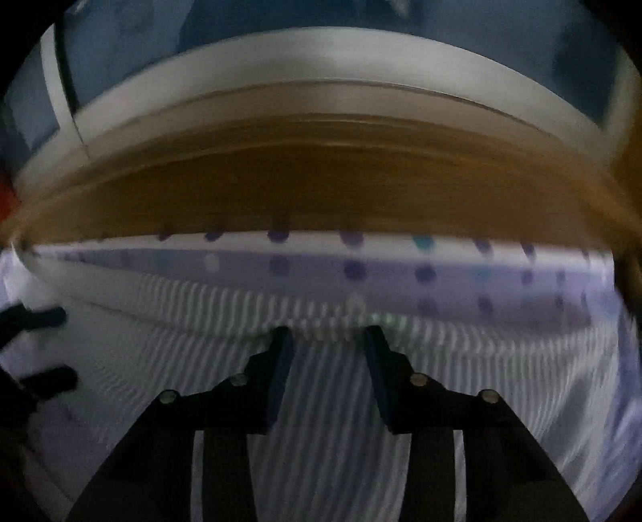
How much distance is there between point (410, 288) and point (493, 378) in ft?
0.230

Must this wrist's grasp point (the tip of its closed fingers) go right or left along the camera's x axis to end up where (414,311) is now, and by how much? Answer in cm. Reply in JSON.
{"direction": "right", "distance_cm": 4.7}

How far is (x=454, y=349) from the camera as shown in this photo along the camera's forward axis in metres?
0.110

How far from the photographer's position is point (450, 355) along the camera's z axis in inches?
4.28

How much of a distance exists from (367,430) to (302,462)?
3.3 centimetres

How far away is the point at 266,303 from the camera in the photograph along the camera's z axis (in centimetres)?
12.6

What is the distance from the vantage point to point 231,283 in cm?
13.4

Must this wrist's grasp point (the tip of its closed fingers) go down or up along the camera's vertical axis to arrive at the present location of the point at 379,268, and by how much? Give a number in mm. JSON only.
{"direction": "up", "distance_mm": 38}

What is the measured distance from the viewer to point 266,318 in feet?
0.401

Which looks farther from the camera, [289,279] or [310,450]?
[289,279]

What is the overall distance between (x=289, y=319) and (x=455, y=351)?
88mm

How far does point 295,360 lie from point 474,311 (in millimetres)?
103

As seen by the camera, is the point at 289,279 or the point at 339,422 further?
the point at 289,279

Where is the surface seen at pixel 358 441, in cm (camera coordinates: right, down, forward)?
(1.5, 7.7, 9.1)

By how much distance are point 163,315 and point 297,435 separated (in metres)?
0.104

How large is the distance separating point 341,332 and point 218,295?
7.0cm

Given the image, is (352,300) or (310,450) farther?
(352,300)

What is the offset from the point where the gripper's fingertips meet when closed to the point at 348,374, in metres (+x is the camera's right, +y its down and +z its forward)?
(0.010, 0.012, -0.020)

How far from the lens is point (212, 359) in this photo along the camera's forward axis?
112 mm

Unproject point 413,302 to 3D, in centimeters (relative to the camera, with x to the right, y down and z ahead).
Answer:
(4.9, 1.7, 12.7)

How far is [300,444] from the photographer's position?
0.297ft

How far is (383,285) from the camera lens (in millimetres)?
130

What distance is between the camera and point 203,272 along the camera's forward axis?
136mm

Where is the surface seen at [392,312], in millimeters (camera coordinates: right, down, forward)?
(36, 22, 125)

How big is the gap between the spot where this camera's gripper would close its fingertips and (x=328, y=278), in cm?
3.3
